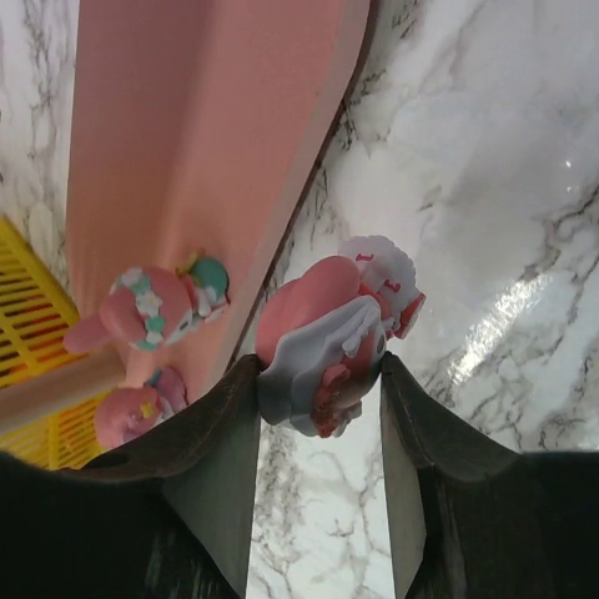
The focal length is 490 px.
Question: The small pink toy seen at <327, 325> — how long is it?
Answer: Somewhere around 6.6 cm.

